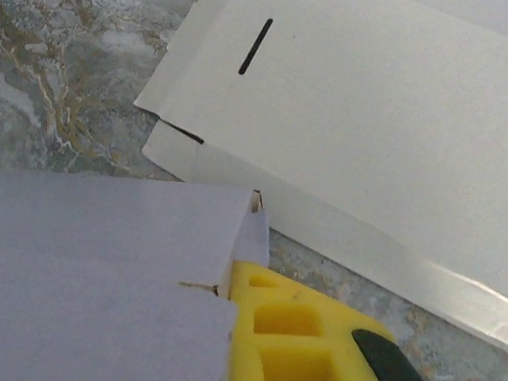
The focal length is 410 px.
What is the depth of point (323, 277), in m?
0.218
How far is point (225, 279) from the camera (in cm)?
8.2
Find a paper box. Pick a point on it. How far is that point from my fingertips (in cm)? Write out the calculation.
Where the fingertips would meet: pixel (222, 286), depth ≈ 9.3 cm
Paper box: pixel (388, 122), depth ≈ 22.2 cm
Forward = object depth − fingertip depth = 22.2 − 9.3 = 12.9 cm
Right of the fingertips ≈ 9.1 cm
Down from the fingertips ≈ -4.0 cm
Distance = √(forward² + right² + down²) = √(12.9² + 9.1² + (-4.0)²) = 16.3 cm
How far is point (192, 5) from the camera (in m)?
0.279
